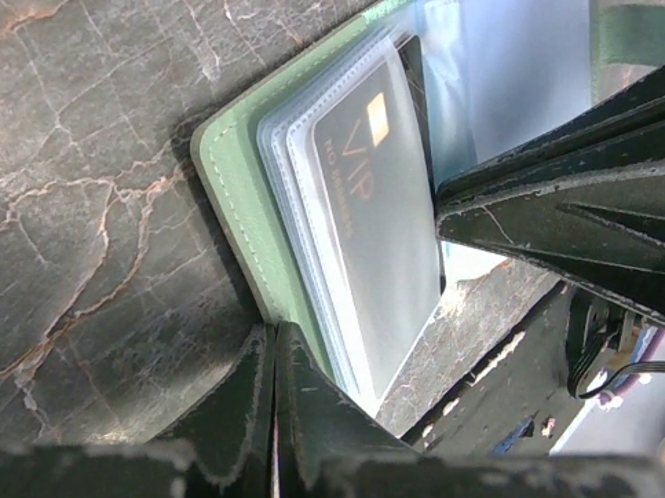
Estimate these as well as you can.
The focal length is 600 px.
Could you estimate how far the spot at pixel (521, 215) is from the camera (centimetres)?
Roughly 17.0 cm.
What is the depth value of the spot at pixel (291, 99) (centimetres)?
Estimated at 12.7 cm.
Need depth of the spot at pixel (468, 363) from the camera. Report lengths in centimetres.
The depth is 25.0 cm.
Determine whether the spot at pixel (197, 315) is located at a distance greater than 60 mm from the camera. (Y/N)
Y.
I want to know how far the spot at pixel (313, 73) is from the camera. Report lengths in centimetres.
Looks like 13.5 cm.
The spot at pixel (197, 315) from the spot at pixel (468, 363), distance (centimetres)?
It comes to 14.9 cm.
